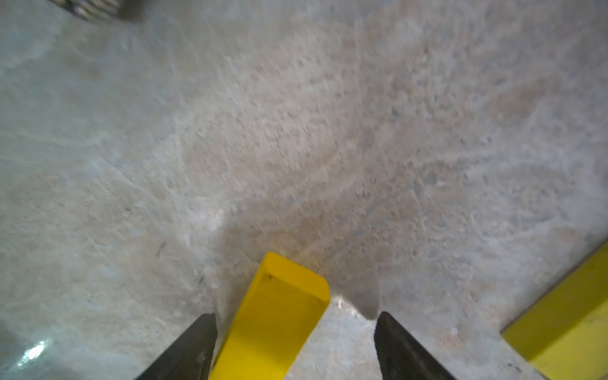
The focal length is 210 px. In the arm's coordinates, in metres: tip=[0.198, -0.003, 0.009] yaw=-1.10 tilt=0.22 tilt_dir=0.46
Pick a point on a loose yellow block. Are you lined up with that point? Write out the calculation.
Loose yellow block: pixel (276, 322)
Where the gripper would land: (295, 319)
Error right in the image ≈ -0.008 m
Error up in the image ≈ 0.009 m
Image right, in the arm's axes = (cos(yaw), sin(yaw)) = (cos(-1.10), sin(-1.10)) = (0.454, -0.891)
Image up, in the arm's axes = (-sin(yaw), cos(yaw)) = (0.891, 0.454)
Move = error right * image right + error up * image up = -0.008 * (0.454, -0.891) + 0.009 * (0.891, 0.454) = (0.004, 0.011) m
Target = tip + move = (0.198, -0.003) + (0.004, 0.011) = (0.202, 0.008) m
Distance to move = sqrt(0.004^2 + 0.011^2) = 0.012 m
Lined up (within 0.02 m)? 0.012 < 0.02, so yes
